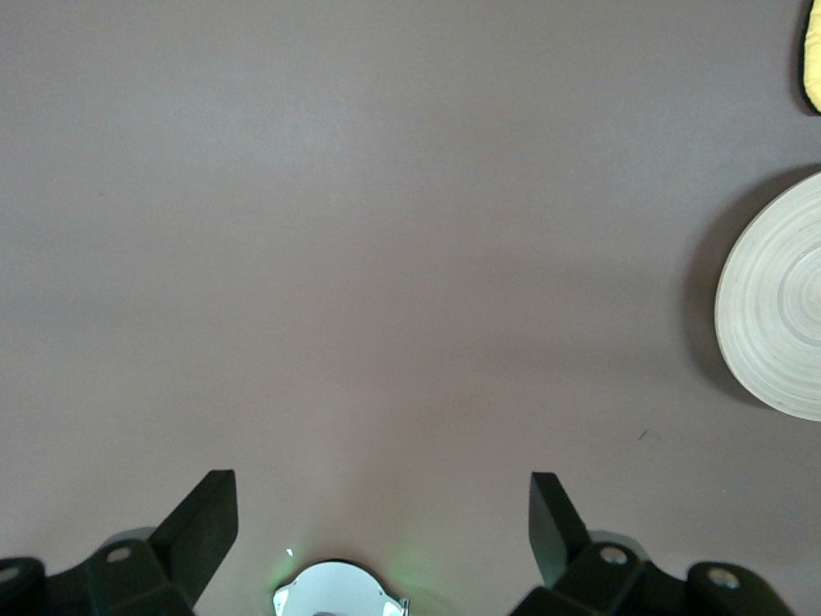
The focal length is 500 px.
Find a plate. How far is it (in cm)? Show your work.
Position in the image: (767, 300)
Edge pixels: (768, 205), (768, 403)
Size in the image = 403 - 205 = 198 px
True size ≈ 23.9 cm
Distance from the camera = focal length · true size / size in the image = 500 · 23.9 / 198 = 60.4 cm
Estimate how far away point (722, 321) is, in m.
0.575
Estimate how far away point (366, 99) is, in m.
0.563
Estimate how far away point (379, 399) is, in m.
0.652
